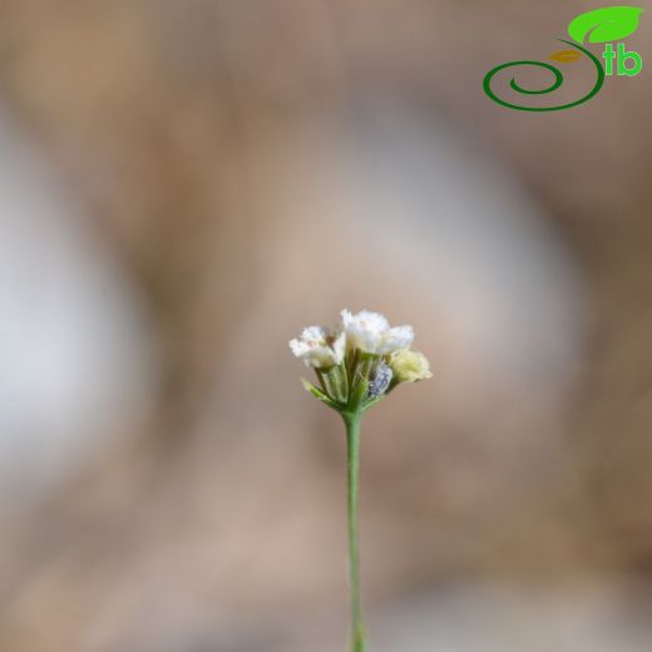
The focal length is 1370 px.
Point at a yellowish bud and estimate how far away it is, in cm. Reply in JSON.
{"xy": [410, 366], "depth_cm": 14.2}
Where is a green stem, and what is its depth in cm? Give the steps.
Position in the image: (354, 533)
Edge pixels: (351, 415), (356, 651)
Size in pixels = √((356 - 351)² + (651 - 415)²) = 236 px
Real size ≈ 2.2 cm
Distance from the camera = focal length × real size / size in pixels = 1370 × 2.2 / 236 = 12.8 cm
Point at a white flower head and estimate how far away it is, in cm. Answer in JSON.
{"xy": [375, 332], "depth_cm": 13.9}
